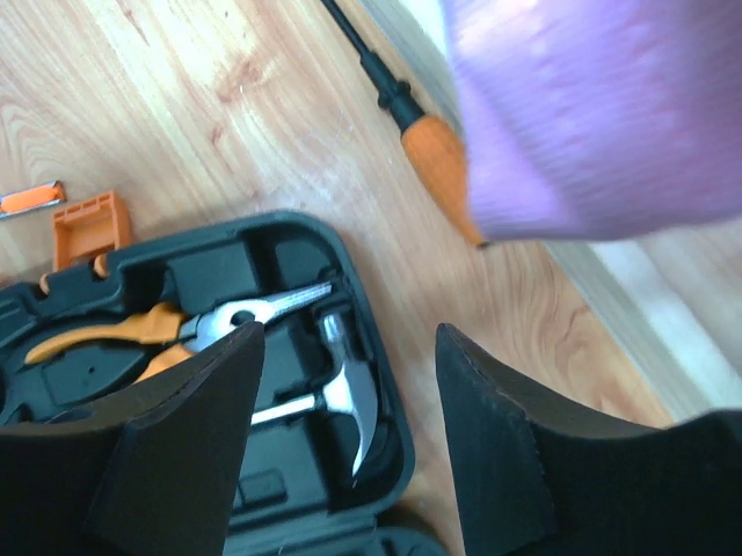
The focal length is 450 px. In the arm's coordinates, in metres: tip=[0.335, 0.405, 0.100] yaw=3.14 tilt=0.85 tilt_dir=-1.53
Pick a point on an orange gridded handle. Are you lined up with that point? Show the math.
Orange gridded handle: at (436, 153)
Going straight down, the gripper lands at: (358, 317)
Offset right in the image ≈ 0.034 m
Offset up in the image ≈ 0.072 m
Image right, in the arm's axes = (cos(yaw), sin(yaw)) = (cos(3.14), sin(3.14)) = (-1.000, 0.002)
Image up, in the arm's axes = (-sin(yaw), cos(yaw)) = (-0.002, -1.000)
Move = offset right · image right + offset up · image up = 0.034 · (-1.000, 0.002) + 0.072 · (-0.002, -1.000) = (-0.034, -0.072) m
Target = tip + move = (0.335, 0.405) + (-0.034, -0.072) = (0.301, 0.333) m
Distance to move = √((-0.034)² + (-0.072)²) = 0.080 m
Lined up (within 0.02 m)? 0.080 ≥ 0.02, so no
